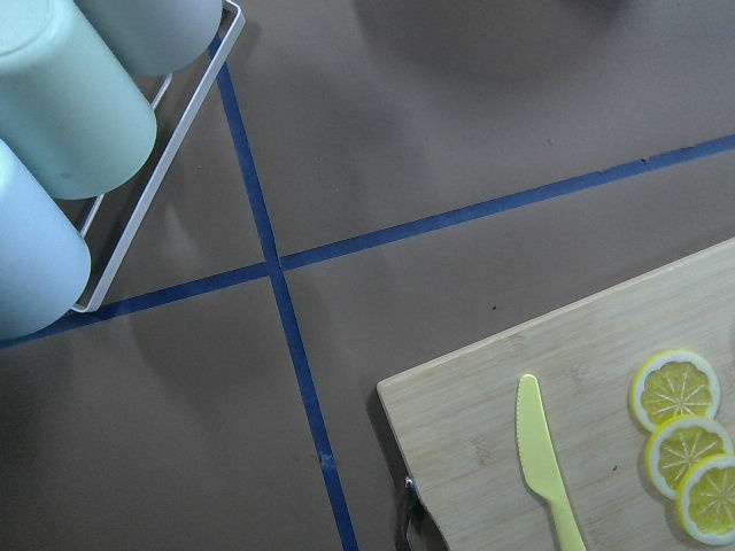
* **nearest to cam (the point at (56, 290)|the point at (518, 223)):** point at (56, 290)
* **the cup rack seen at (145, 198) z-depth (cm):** 35
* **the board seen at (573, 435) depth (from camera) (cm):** 34
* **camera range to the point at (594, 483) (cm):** 34
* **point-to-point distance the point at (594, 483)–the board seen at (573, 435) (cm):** 3
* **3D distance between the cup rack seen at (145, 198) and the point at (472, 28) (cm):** 25
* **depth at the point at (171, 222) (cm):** 36
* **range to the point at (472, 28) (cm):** 37
